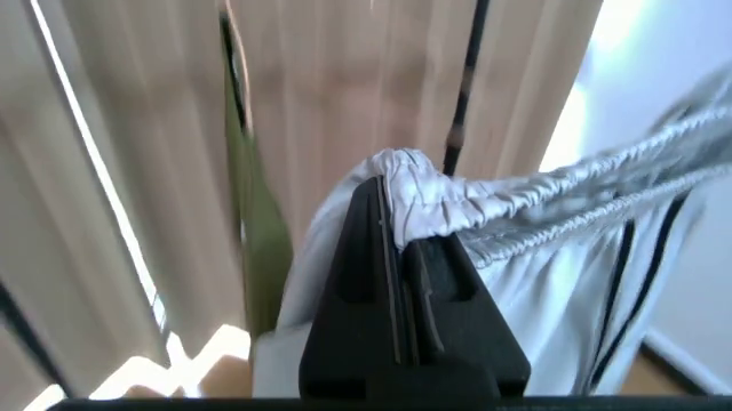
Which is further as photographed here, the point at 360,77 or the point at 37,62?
the point at 360,77

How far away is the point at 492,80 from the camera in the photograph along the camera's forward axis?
103.4cm

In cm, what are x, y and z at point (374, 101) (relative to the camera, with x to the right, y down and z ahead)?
(2.6, -25.4, 90.5)

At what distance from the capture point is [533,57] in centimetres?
105.1

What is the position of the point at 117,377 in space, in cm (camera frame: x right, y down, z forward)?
(-68.7, 48.1, 102.2)

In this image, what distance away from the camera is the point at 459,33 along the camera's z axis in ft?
2.948

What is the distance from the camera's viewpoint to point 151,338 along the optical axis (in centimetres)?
101.8

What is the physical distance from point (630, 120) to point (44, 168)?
1496 mm

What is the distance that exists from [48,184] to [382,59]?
72.1cm

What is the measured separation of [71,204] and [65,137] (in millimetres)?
149

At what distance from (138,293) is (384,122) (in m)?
0.754

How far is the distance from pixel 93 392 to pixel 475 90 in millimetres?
1352

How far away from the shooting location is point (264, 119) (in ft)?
2.654

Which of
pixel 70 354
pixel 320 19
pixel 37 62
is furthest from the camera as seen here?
pixel 70 354

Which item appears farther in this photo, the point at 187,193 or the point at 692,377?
the point at 692,377

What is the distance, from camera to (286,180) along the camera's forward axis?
0.923 meters

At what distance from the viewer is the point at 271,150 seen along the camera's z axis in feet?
2.821

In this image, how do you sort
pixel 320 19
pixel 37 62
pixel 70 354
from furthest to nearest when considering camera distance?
1. pixel 70 354
2. pixel 320 19
3. pixel 37 62

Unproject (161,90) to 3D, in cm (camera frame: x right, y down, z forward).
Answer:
(-37.6, -21.4, 68.7)

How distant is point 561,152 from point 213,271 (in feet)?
4.064

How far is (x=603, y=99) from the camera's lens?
118.0cm

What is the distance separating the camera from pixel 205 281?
98.3 centimetres

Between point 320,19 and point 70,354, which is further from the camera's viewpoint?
point 70,354
